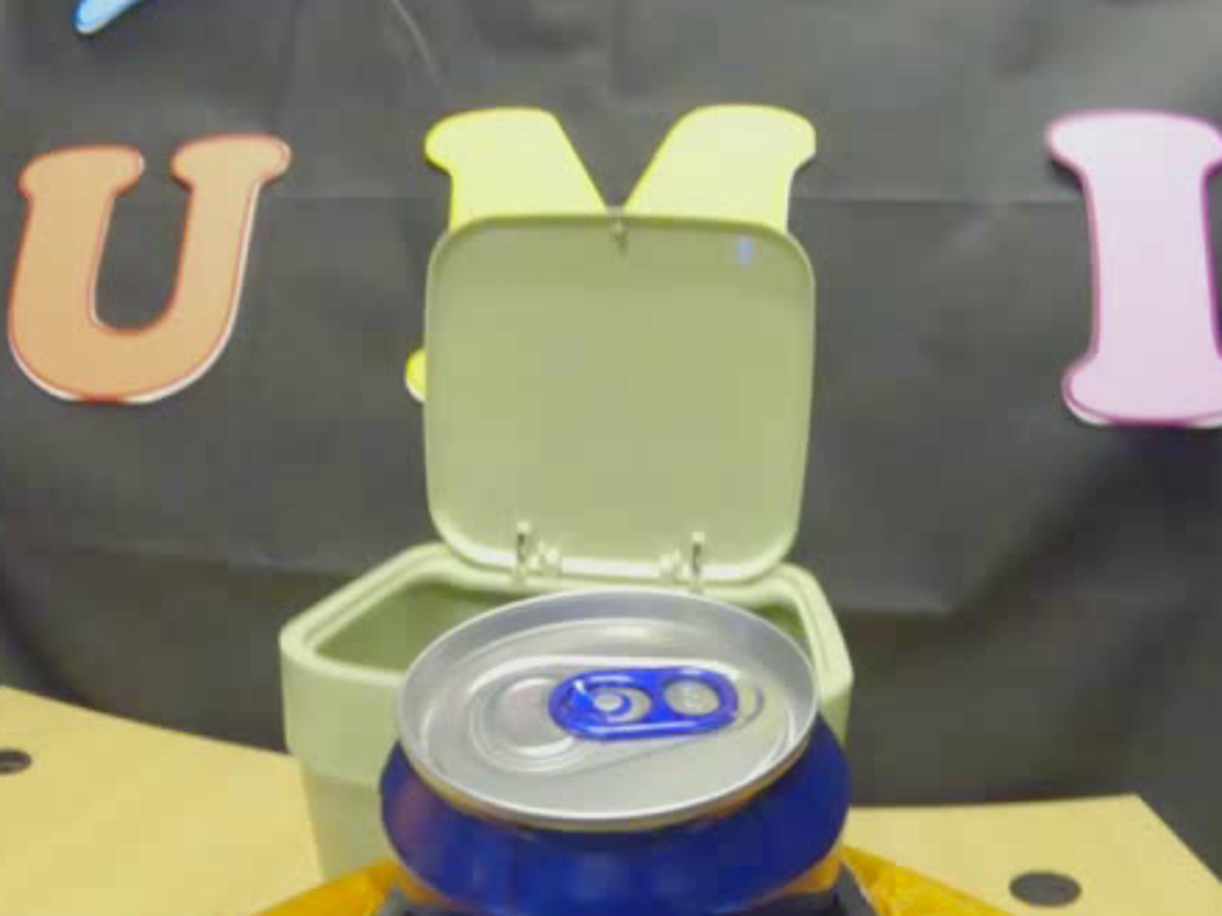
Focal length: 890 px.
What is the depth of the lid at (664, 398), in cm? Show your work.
Actual span ≈ 18.9 cm
Edge pixels: (431, 391), (809, 403)
Span in the image = √((809 − 431)² + (403 − 391)²) = 378 px
Depth = focal length × actual span / span in the image = 890 × 18.9 / 378 = 44.5 cm
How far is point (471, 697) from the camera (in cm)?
11.6
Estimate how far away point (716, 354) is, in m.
0.429
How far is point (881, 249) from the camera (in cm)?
70.0
